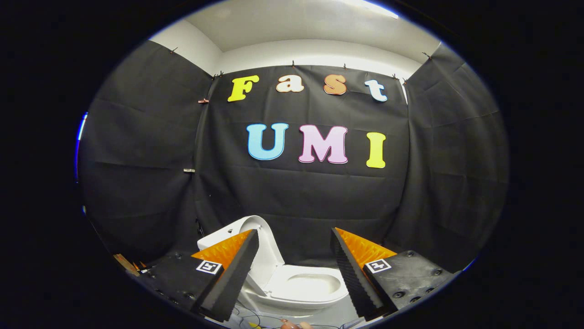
The camera is separated from point (398, 145) by 0.956 metres.
In the real scene, point (311, 155) and point (233, 190) are separated by 0.627 metres, point to point.
The range from the camera to point (338, 67) is 1.078 metres.
The direct distance between point (338, 67) and point (356, 133) works out to 0.836 metres.
Going straight from point (398, 145) to point (267, 104) covers 1.100 metres.
The camera's distance to point (311, 155) comes out to 1.007 metres.
